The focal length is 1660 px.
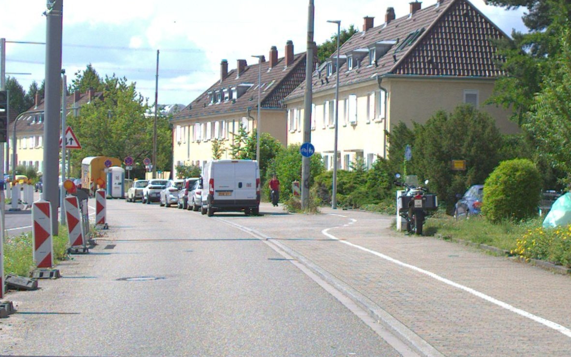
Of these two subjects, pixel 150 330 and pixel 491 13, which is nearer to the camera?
pixel 150 330

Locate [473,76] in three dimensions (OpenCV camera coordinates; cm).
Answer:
(868, -465, 7715)

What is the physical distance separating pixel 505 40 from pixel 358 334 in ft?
201

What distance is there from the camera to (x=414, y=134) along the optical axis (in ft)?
238

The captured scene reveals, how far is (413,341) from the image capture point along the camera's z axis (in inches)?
615

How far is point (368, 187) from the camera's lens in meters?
73.6

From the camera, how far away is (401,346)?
1506 centimetres

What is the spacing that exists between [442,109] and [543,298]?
57148 millimetres

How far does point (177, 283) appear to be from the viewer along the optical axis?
2294 centimetres

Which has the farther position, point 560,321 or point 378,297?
point 378,297

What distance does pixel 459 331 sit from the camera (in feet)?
53.3

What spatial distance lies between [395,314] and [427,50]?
197 feet

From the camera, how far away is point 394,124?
7882 cm

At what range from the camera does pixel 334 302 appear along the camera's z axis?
1966cm

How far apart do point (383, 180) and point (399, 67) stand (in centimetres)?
702

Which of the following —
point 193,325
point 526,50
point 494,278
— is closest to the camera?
point 193,325

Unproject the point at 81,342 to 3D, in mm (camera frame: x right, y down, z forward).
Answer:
(-1859, 1487, 15149)

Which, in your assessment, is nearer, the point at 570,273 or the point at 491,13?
the point at 570,273

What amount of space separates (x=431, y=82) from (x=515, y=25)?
217 inches

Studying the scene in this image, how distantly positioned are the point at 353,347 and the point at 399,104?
63.0 m

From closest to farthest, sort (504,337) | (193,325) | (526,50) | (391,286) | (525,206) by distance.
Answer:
1. (504,337)
2. (193,325)
3. (391,286)
4. (525,206)
5. (526,50)

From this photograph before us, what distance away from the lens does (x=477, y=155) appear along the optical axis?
66167 millimetres

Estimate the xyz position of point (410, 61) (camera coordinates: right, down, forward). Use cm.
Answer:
(575, -533, 7685)
